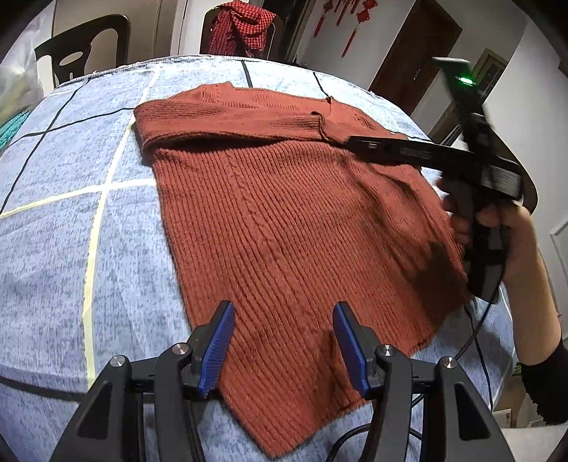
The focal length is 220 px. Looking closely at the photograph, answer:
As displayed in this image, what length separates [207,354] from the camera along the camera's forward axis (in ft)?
0.235

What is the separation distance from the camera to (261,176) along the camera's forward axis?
18.5 centimetres

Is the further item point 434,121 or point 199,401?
point 434,121

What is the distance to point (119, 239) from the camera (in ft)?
0.396

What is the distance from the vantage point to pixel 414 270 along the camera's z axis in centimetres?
17.2

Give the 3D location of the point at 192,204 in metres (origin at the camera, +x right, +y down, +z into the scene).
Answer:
(-0.064, -0.019, 0.147)

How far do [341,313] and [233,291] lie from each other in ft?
0.197

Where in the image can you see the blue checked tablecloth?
[67,233]

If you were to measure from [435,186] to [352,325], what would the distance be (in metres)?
0.327

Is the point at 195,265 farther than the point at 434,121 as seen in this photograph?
No

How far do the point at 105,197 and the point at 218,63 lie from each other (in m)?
0.354

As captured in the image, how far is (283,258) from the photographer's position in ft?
0.474

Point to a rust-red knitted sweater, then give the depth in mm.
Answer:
(286,215), 165 mm

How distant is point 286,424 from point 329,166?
0.219 metres

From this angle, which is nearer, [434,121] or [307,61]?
[434,121]

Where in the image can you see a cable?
[479,324]

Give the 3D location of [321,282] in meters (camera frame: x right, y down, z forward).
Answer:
(0.025, 0.033, 0.142)

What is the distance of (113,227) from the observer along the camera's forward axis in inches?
4.86

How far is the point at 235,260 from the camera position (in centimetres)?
13.3

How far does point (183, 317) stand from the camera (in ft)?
0.361
